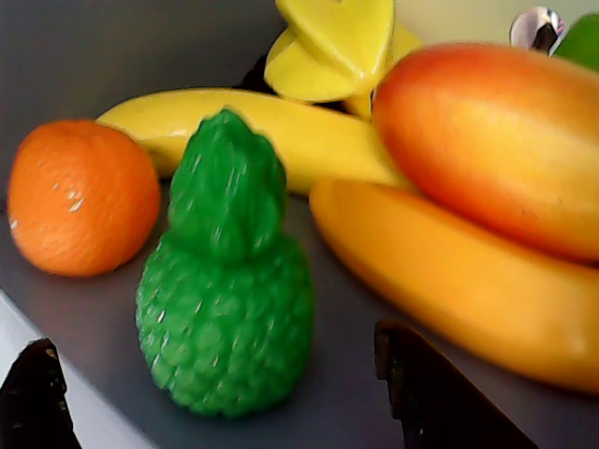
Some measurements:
The real width of the green pineapple is roughly 3.5cm.
Looking through the camera, the green pineapple is about 12.0cm away.
